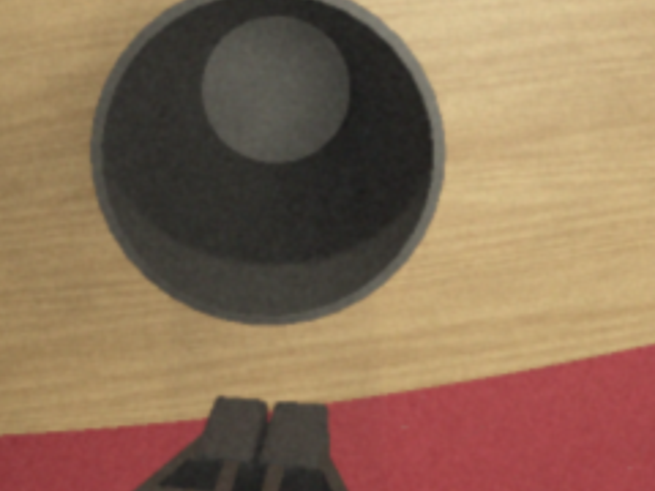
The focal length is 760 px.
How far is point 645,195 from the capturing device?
1.020 ft

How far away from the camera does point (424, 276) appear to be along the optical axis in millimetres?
319

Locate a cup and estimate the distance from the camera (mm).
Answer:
(268, 151), 292 mm

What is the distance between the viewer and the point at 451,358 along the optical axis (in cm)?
33.4

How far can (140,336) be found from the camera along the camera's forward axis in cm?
32.3
